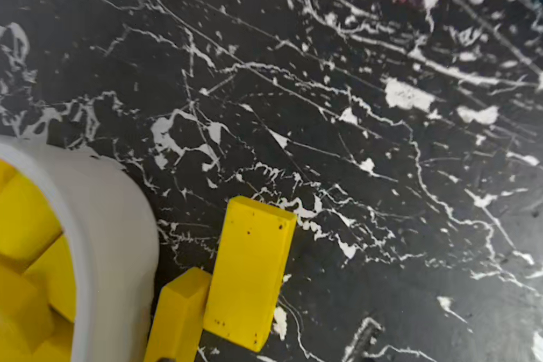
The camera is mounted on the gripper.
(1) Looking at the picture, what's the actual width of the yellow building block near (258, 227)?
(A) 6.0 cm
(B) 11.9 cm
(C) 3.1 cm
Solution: C
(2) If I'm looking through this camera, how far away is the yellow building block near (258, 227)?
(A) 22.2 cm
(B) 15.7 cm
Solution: B
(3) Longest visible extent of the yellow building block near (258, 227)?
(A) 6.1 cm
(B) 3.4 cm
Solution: A
